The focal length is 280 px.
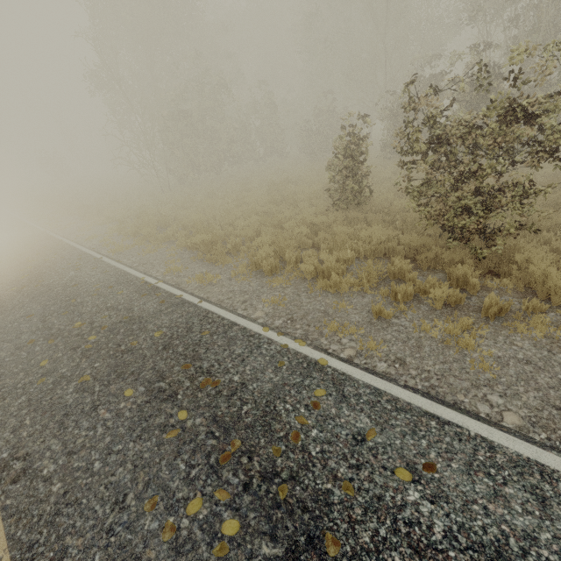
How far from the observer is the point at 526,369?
367cm

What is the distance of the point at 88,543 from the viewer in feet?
8.14

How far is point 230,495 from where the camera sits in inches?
104

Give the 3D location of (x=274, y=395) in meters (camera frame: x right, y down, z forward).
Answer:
(-0.07, 1.49, 3.62)

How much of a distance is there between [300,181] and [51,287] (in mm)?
12953

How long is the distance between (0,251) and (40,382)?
11.5 metres

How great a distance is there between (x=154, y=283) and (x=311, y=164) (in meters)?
16.9

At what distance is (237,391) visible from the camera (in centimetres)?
376

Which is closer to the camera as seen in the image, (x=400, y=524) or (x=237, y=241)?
(x=400, y=524)

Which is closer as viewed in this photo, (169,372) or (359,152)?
(169,372)

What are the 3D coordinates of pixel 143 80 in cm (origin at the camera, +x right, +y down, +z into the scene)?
(-1132, -1654, 2316)

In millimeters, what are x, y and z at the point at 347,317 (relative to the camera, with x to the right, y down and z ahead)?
(1224, 680, 5121)

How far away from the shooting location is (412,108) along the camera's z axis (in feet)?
17.0

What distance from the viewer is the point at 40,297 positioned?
7.21 meters

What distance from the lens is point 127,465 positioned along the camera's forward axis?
305 cm

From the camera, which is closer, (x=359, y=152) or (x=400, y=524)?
(x=400, y=524)

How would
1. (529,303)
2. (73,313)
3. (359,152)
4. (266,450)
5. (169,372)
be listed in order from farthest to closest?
(359,152), (73,313), (529,303), (169,372), (266,450)

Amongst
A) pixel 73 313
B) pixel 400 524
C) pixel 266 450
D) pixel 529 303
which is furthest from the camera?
pixel 73 313

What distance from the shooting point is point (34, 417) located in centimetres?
380

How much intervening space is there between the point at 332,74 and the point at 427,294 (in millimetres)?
28158

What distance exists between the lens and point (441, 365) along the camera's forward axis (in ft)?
12.9

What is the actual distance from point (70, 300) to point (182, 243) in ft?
12.3
